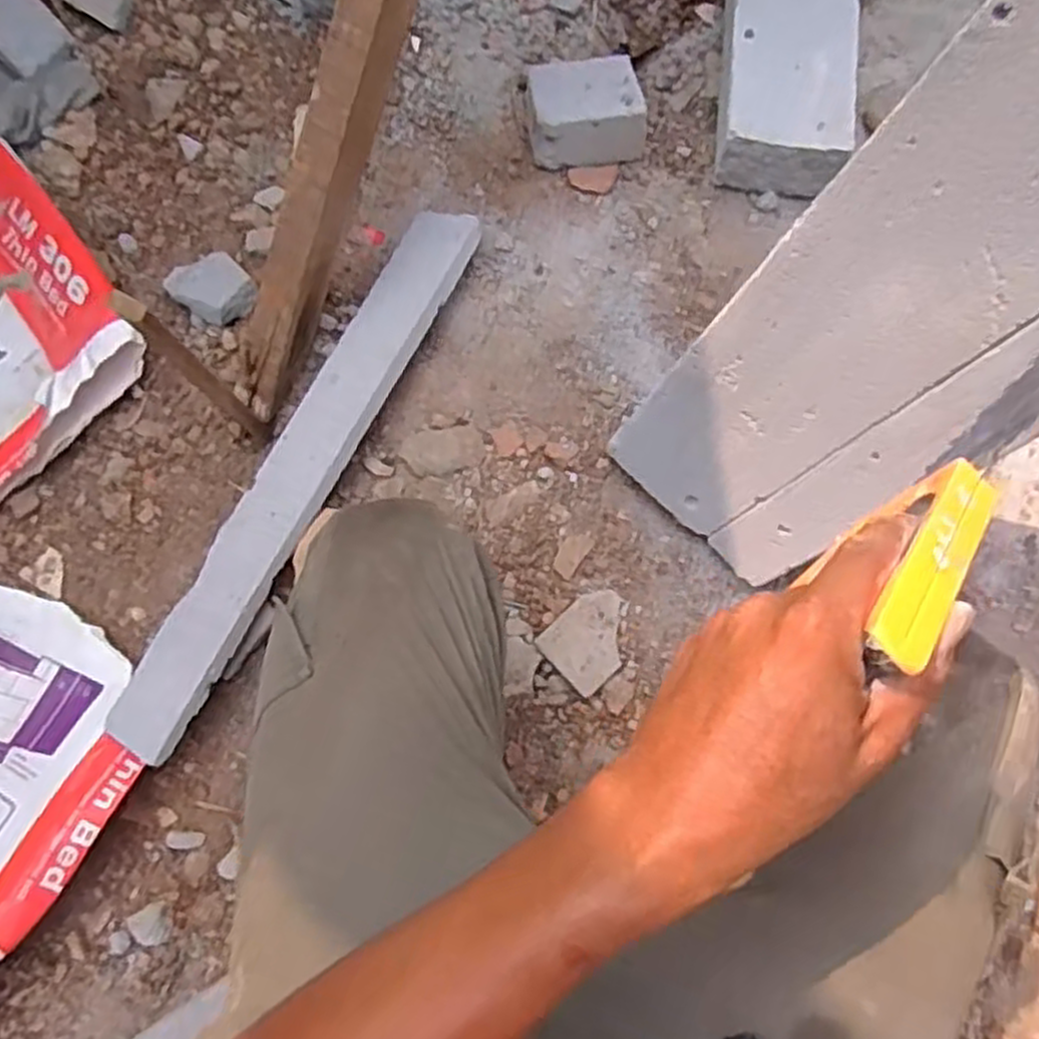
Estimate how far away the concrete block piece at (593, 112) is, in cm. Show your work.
Edge pixels: (526, 112), (647, 112)
Real size: about 12.6 cm
Size in pixels = 647 - 526 = 121 px
Focal length: about 790 px
Depth = focal length * real size / size in pixels = 790 * 12.6 / 121 = 82.3 cm
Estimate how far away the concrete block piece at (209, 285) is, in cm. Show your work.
Edge pixels: (186, 264), (240, 319)
Real size: about 8.0 cm
Size in pixels = sqrt((240 - 186)^2 + (319 - 264)^2) = 77 px
Depth = focal length * real size / size in pixels = 790 * 8.0 / 77 = 82.1 cm
